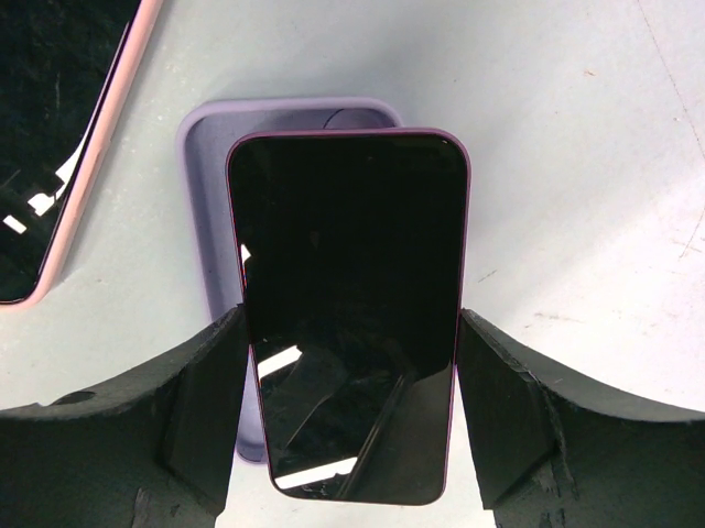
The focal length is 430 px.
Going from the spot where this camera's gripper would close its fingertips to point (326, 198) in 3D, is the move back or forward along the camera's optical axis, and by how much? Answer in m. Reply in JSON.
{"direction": "back", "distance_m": 0.025}

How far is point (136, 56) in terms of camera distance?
12.1 cm

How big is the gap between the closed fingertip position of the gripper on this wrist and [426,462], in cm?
6.2

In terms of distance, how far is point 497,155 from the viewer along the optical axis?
16.9 cm

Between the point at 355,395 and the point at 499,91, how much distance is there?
0.402 ft

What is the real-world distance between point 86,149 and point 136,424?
0.093m

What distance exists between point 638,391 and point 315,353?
8.31 inches

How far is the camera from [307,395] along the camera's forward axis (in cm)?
15.0

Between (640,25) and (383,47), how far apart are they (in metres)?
0.102

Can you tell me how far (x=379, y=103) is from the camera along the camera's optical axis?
15.1 centimetres

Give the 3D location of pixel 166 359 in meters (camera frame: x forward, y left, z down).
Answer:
(0.098, 0.044, 0.021)

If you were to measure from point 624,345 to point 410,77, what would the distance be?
0.184 m

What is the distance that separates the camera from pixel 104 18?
0.374 ft

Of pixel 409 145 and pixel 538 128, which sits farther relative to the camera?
pixel 538 128

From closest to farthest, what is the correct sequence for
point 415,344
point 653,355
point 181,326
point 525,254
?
point 415,344
point 181,326
point 525,254
point 653,355

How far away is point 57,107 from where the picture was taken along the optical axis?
12.0 centimetres

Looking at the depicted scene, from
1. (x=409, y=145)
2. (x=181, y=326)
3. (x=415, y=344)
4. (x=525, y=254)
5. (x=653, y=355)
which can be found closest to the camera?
(x=409, y=145)

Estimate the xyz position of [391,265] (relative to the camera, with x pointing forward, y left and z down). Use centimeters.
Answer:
(13.1, -1.0, 0.0)

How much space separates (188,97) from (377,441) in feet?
0.438

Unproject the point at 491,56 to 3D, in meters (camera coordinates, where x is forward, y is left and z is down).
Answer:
(0.153, -0.048, -0.076)

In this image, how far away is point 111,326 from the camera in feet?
0.525

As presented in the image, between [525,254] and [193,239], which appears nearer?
[193,239]

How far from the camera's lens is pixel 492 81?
157mm

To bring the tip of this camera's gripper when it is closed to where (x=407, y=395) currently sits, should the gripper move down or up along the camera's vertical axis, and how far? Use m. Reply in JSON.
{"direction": "down", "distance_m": 0.027}

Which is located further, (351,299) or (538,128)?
(538,128)

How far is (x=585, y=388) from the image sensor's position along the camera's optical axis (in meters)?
0.079

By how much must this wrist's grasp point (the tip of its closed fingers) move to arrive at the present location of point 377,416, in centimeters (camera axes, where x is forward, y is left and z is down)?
(0.2, -0.8, 3.6)
